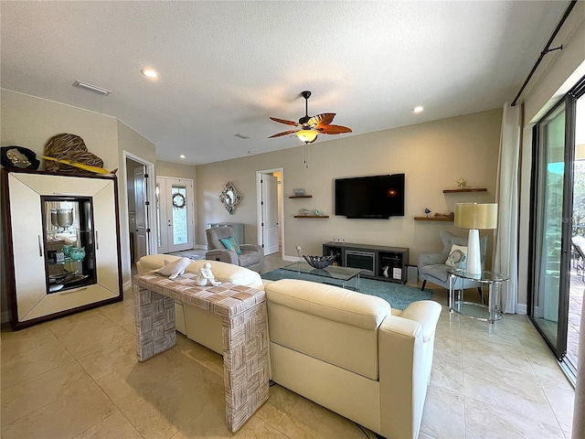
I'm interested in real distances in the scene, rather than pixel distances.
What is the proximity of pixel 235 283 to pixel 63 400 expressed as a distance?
1420 mm

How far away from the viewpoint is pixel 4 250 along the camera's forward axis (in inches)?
106

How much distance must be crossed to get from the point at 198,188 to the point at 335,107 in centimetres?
566

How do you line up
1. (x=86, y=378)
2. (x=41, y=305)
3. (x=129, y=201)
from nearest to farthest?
(x=86, y=378)
(x=41, y=305)
(x=129, y=201)

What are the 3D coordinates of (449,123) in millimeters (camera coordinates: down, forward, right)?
(-1536, 3859, 2497)

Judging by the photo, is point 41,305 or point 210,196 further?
point 210,196

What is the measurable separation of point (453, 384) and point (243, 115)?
3798mm

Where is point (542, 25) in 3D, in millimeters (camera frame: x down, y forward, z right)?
(-1454, 1814, 1872)

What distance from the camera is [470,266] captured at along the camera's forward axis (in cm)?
280

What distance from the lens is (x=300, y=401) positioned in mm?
1634

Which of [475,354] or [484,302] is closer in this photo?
[475,354]

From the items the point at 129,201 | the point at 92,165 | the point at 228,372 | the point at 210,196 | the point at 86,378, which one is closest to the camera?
the point at 228,372

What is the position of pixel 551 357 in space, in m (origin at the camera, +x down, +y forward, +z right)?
(1.18, 2.07, 2.22)

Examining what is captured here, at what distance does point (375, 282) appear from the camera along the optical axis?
13.7 ft

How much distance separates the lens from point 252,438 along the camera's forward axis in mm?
1367

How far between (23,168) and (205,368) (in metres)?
2.93

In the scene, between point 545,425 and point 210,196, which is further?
point 210,196

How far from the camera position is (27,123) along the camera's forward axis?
2844mm

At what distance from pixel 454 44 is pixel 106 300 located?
4785 millimetres

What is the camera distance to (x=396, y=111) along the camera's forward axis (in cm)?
352

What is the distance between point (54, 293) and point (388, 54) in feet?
14.4

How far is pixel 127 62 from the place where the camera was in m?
2.21

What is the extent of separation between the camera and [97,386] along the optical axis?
71.1 inches
